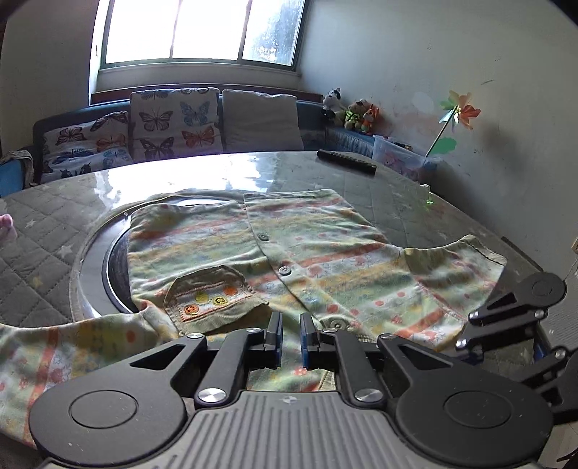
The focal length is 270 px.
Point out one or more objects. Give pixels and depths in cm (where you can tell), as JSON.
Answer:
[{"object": "breast pocket", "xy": [213, 295], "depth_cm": 24.1}, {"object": "black remote", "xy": [346, 162], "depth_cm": 66.7}, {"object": "round inset ring", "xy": [105, 260]}, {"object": "quilted cover", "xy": [36, 252]}]

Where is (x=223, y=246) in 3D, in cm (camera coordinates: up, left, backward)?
(0.8, 7.9, -30.8)

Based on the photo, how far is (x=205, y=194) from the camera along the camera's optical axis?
40.7cm

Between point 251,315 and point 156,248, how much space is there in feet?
0.475

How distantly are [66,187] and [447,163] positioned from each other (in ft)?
6.354

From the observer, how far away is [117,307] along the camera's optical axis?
0.684 ft

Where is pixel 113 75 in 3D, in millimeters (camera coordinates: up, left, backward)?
(1548, 1540, -1547)

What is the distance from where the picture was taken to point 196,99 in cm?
146.3

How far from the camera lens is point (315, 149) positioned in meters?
1.995

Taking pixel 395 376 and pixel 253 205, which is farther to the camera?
pixel 253 205

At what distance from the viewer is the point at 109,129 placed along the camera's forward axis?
4.078 ft

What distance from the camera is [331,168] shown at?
619 millimetres

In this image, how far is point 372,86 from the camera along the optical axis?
183.4 cm

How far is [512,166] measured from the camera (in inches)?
44.22

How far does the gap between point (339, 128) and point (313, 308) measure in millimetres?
2142

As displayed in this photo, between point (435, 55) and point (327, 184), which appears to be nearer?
point (327, 184)

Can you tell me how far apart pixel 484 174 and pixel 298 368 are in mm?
1743

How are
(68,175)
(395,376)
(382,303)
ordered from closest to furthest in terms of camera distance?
(395,376) → (382,303) → (68,175)
